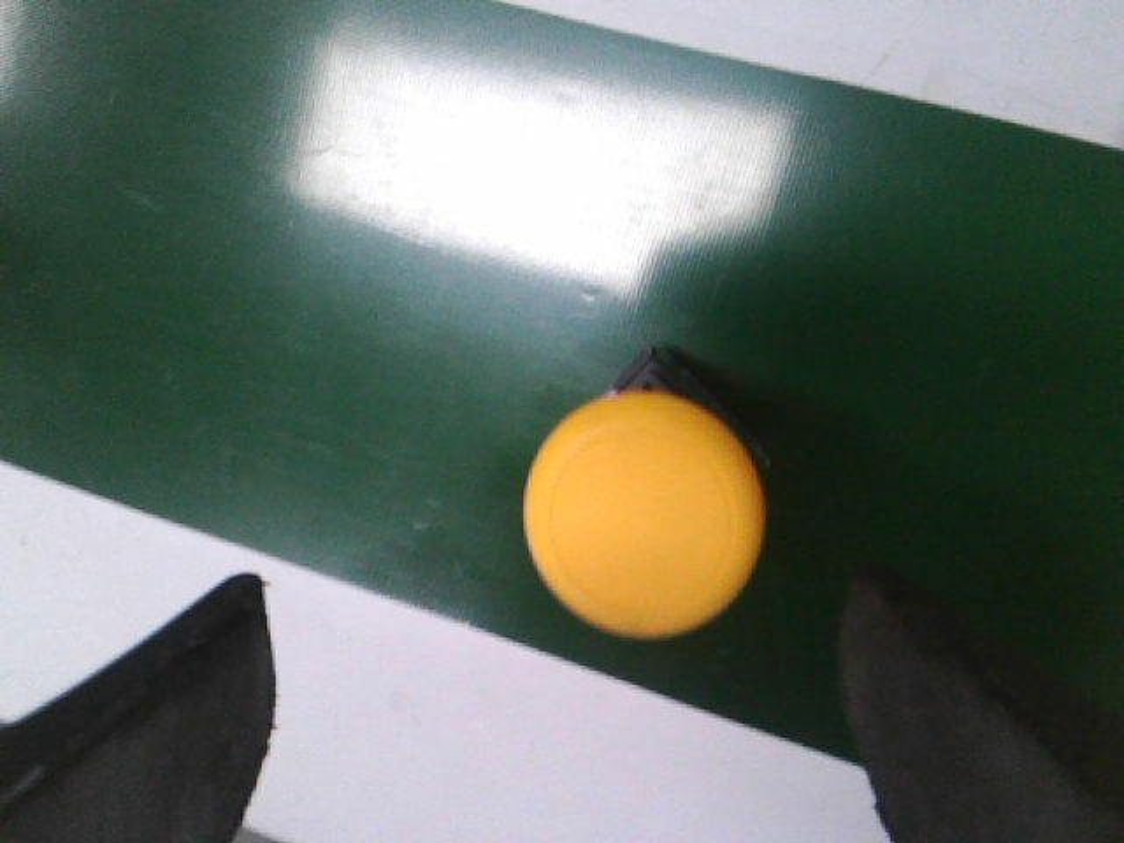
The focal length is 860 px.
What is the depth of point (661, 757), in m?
0.292
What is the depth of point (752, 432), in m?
0.204
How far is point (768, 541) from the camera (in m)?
0.207
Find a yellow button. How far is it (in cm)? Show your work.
Position in the image: (641, 499)
Opposite edges: (643, 392), (643, 636)
Span in the image = 636 - 392 = 244 px
Actual span ≈ 3.9 cm
Depth = focal length * actual span / span in the image = 860 * 3.9 / 244 = 13.7 cm
